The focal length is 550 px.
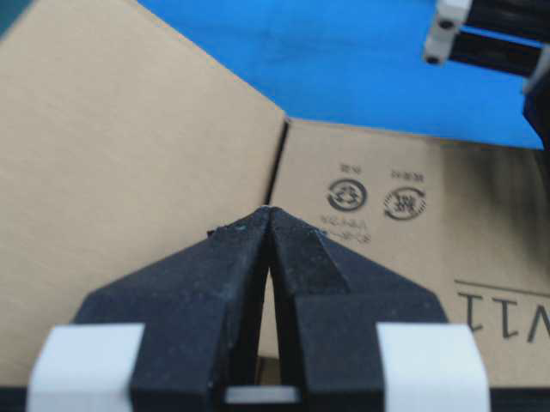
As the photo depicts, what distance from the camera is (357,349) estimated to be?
0.069 m

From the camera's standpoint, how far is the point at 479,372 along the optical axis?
0.066m

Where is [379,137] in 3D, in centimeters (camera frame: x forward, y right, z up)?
(23.3, 4.9, 2.8)

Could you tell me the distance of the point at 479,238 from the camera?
196 mm

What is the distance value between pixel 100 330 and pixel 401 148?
18.0 cm

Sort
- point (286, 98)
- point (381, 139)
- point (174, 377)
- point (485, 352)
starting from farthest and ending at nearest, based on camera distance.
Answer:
point (286, 98) > point (381, 139) > point (485, 352) > point (174, 377)

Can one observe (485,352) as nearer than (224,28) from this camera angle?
Yes

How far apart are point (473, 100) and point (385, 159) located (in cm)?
22.3

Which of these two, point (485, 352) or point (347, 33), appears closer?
point (485, 352)

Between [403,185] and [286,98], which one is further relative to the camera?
[286,98]

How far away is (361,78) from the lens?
0.424 meters

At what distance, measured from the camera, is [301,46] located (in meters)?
0.447

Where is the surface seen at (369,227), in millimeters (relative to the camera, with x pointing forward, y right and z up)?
(199, 38, -9)

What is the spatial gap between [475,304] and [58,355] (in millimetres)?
146

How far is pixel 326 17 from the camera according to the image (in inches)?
18.42

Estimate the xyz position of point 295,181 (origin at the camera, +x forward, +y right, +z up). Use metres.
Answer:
(0.215, 0.012, 0.008)

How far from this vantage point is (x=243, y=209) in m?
0.208

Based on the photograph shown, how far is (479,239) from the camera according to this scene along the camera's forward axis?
0.640ft

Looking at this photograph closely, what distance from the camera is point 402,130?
0.394 metres

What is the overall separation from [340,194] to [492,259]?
0.059 metres

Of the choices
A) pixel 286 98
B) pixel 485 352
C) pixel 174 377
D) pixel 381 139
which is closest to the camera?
pixel 174 377

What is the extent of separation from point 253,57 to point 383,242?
0.282 metres

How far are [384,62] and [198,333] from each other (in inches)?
15.81
